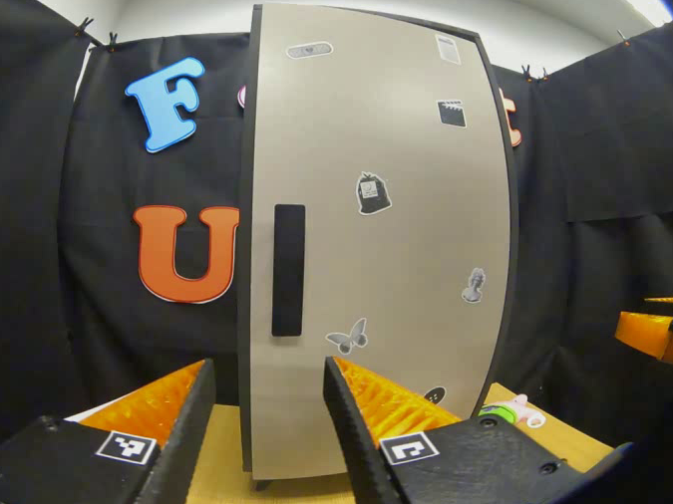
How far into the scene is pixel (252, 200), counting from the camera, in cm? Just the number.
33.8
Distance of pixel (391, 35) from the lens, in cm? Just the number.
34.9
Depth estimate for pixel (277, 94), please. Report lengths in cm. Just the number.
33.5
